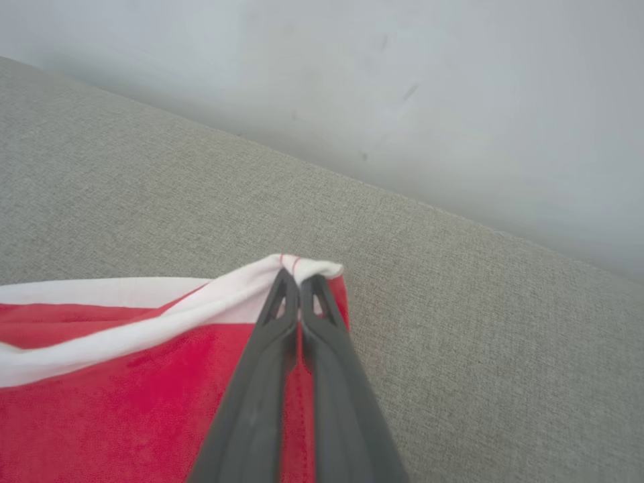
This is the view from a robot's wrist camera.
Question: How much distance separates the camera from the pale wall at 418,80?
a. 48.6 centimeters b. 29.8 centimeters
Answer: b

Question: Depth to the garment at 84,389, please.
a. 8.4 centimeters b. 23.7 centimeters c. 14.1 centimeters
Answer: c

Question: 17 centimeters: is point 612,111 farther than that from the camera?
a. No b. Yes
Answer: b

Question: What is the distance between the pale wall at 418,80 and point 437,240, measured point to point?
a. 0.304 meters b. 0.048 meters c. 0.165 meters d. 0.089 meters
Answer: c

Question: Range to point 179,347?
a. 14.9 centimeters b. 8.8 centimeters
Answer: a

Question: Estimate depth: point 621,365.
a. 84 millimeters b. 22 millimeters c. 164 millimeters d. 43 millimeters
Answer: c

